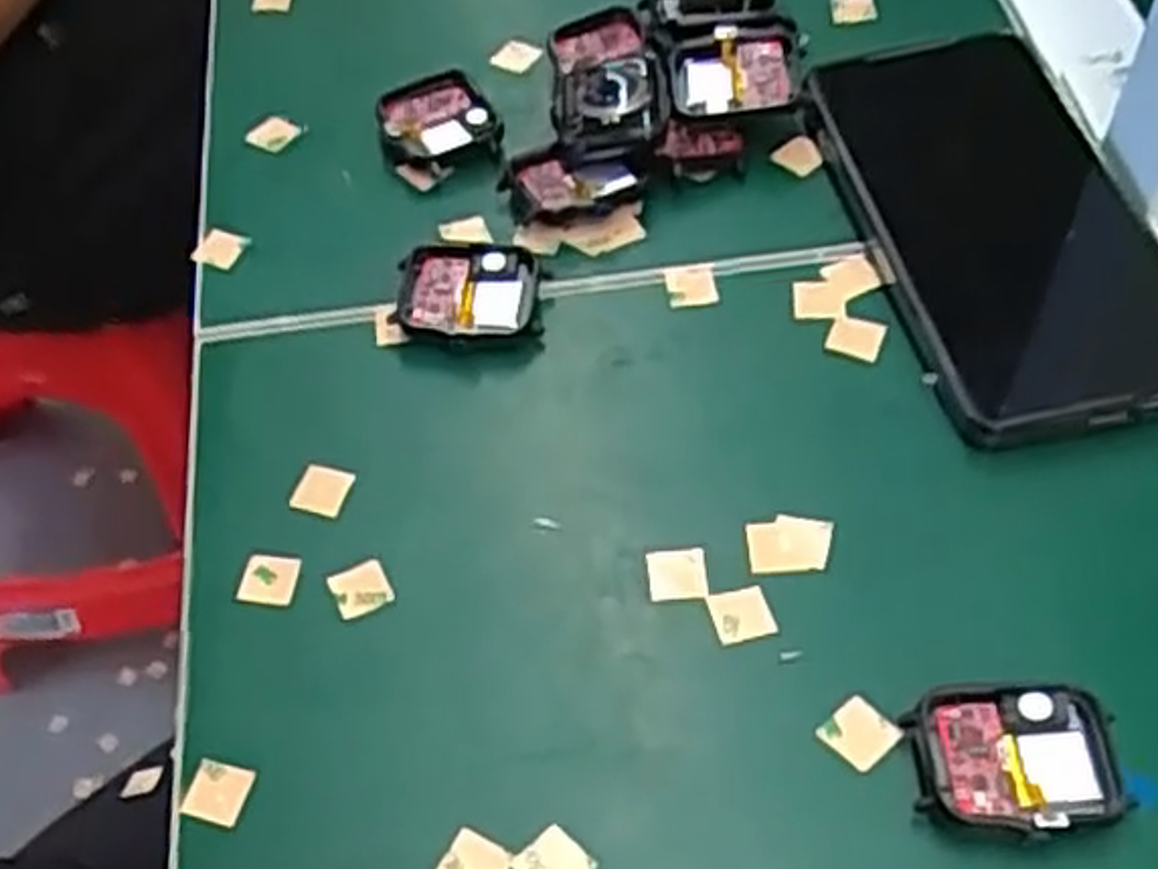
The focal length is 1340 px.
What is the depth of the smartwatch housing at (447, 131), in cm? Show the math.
Edges: (383, 155), (488, 102)
Real size ≈ 4.2 cm
Apparent size = sqrt((488 - 383)^2 + (155 - 102)^2) = 118 px
Distance from the camera = focal length * real size / apparent size = 1340 * 4.2 / 118 = 47.7 cm
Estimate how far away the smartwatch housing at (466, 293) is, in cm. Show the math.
Edges: (396, 293), (539, 293)
Real size ≈ 4.6 cm
Apparent size = 539 - 396 = 143 px
Distance from the camera = focal length * real size / apparent size = 1340 * 4.6 / 143 = 43.1 cm
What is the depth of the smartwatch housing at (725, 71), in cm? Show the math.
Edges: (666, 72), (800, 72)
Real size ≈ 4.6 cm
Apparent size = 800 - 666 = 134 px
Distance from the camera = focal length * real size / apparent size = 1340 * 4.6 / 134 = 46.0 cm
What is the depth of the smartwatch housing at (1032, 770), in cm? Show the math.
Edges: (913, 760), (1117, 760)
Real size ≈ 4.9 cm
Apparent size = 1117 - 913 = 204 px
Distance from the camera = focal length * real size / apparent size = 1340 * 4.9 / 204 = 32.2 cm
